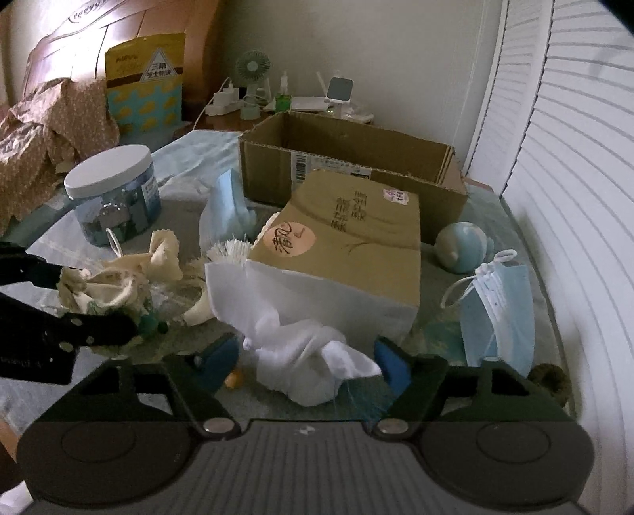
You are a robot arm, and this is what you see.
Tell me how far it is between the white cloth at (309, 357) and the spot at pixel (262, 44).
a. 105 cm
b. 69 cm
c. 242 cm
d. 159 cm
a
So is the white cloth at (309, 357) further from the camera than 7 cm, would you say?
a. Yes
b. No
a
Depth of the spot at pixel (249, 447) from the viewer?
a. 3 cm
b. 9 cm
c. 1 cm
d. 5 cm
d
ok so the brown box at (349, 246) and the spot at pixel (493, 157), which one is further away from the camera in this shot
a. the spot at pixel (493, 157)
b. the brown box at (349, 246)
a
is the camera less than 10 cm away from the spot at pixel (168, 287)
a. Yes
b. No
b
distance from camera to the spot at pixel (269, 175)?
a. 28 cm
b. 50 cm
a
